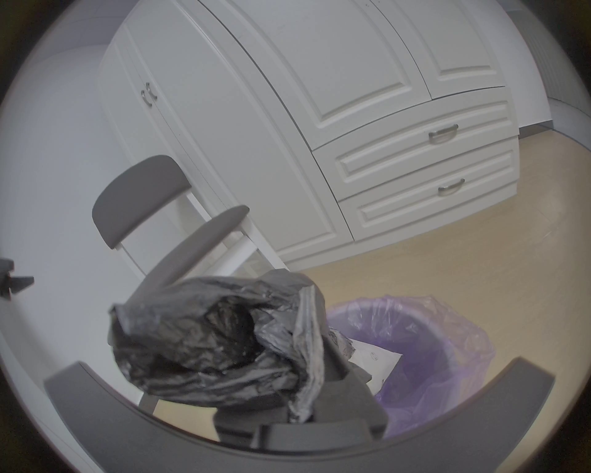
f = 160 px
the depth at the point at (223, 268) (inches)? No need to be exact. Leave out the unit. 11
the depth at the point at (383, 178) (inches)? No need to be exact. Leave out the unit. 17
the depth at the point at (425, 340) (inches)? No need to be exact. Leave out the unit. 6
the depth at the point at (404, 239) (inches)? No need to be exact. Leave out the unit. 22
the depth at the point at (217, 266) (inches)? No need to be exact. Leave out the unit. 11
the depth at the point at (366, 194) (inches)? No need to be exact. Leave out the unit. 19
